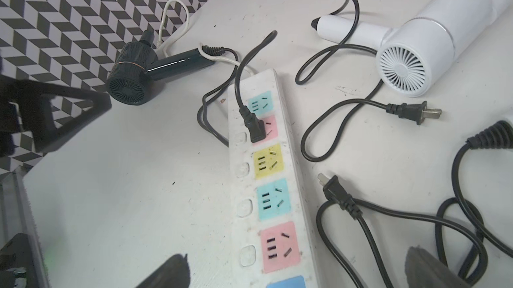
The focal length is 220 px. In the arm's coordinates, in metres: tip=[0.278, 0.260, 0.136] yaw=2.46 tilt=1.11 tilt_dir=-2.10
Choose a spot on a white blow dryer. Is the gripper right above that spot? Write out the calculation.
White blow dryer: at (430, 42)
Where the gripper would land: (331, 286)
Offset right in the image: about 0.126 m
Offset up in the image: about 0.182 m
Image right, in the arm's axes = (cos(yaw), sin(yaw)) = (cos(2.46), sin(2.46)) = (-0.777, 0.630)
Image up, in the arm's axes = (-sin(yaw), cos(yaw)) = (-0.630, -0.777)
Move = offset right * image right + offset up * image up = 0.126 * (-0.777, 0.630) + 0.182 * (-0.630, -0.777) = (-0.213, -0.062) m
Goal = tip + move = (0.278, 0.260) + (-0.213, -0.062) = (0.065, 0.198) m
Length of the move = sqrt((-0.213)^2 + (-0.062)^2) = 0.222 m
Lined up (within 0.02 m)? 0.222 >= 0.02, so no
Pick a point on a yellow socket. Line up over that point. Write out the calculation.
Yellow socket: at (267, 162)
Where the gripper would land: (331, 286)
Offset right in the image: about -0.052 m
Offset up in the image: about 0.104 m
Image right, in the arm's axes = (cos(yaw), sin(yaw)) = (cos(2.46), sin(2.46)) = (-0.777, 0.630)
Image up, in the arm's axes = (-sin(yaw), cos(yaw)) = (-0.630, -0.777)
Move = offset right * image right + offset up * image up = -0.052 * (-0.777, 0.630) + 0.104 * (-0.630, -0.777) = (-0.025, -0.114) m
Goal = tip + move = (0.278, 0.260) + (-0.025, -0.114) = (0.253, 0.146) m
Length of the move = sqrt((-0.025)^2 + (-0.114)^2) = 0.117 m
Lined up already (within 0.02 m)? 0.117 >= 0.02, so no
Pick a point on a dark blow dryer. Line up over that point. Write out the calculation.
Dark blow dryer: at (135, 80)
Where the gripper would land: (331, 286)
Offset right in the image: about -0.314 m
Offset up in the image: about 0.298 m
Image right, in the arm's axes = (cos(yaw), sin(yaw)) = (cos(2.46), sin(2.46)) = (-0.777, 0.630)
Image up, in the arm's axes = (-sin(yaw), cos(yaw)) = (-0.630, -0.777)
Move = offset right * image right + offset up * image up = -0.314 * (-0.777, 0.630) + 0.298 * (-0.630, -0.777) = (0.056, -0.429) m
Goal = tip + move = (0.278, 0.260) + (0.056, -0.429) = (0.334, -0.169) m
Length of the move = sqrt(0.056^2 + (-0.429)^2) = 0.433 m
Lined up already (within 0.02 m)? 0.433 >= 0.02, so no
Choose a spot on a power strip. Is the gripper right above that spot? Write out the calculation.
Power strip: at (241, 190)
Where the gripper would land: (331, 286)
Offset right in the image: about -0.082 m
Offset up in the image: about 0.079 m
Image right, in the arm's axes = (cos(yaw), sin(yaw)) = (cos(2.46), sin(2.46)) = (-0.777, 0.630)
Image up, in the arm's axes = (-sin(yaw), cos(yaw)) = (-0.630, -0.777)
Move = offset right * image right + offset up * image up = -0.082 * (-0.777, 0.630) + 0.079 * (-0.630, -0.777) = (0.014, -0.113) m
Goal = tip + move = (0.278, 0.260) + (0.014, -0.113) = (0.292, 0.147) m
Length of the move = sqrt(0.014^2 + (-0.113)^2) = 0.114 m
Lined up (within 0.02 m)? 0.114 >= 0.02, so no
